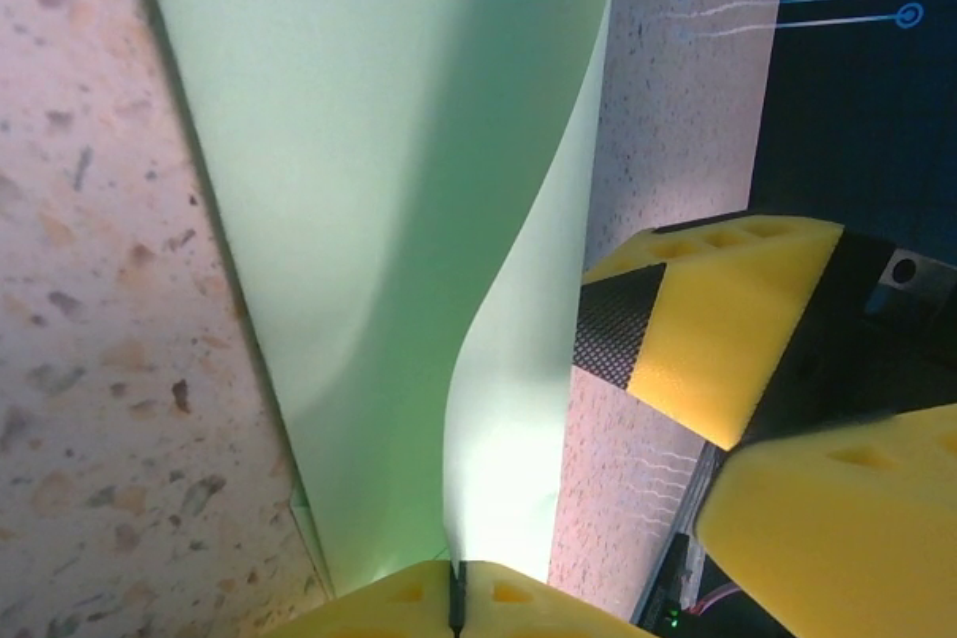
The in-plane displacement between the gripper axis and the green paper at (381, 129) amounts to 0.010 m left and 0.065 m up.
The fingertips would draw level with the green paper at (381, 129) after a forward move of 0.015 m.
